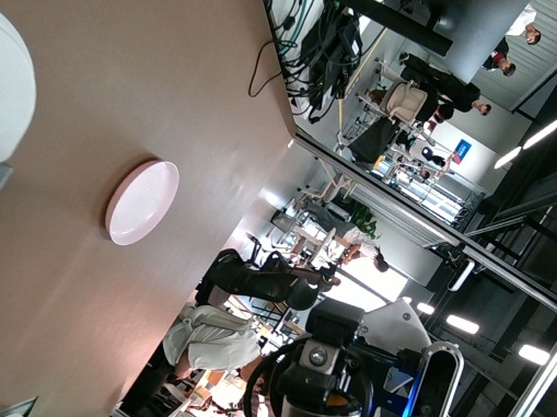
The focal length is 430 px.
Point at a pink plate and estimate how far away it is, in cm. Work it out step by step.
Pixel: (141, 200)
Edges: (117, 243), (164, 161)
Span in pixels = √((164 - 117)² + (243 - 161)²) = 95 px
Physical span ≈ 18.0 cm
Distance from the camera = focal length · physical span / span in pixels = 430 · 18.0 / 95 = 81.5 cm
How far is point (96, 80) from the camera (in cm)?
53.8
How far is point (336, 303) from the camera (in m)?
0.365
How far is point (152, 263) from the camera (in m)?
1.037
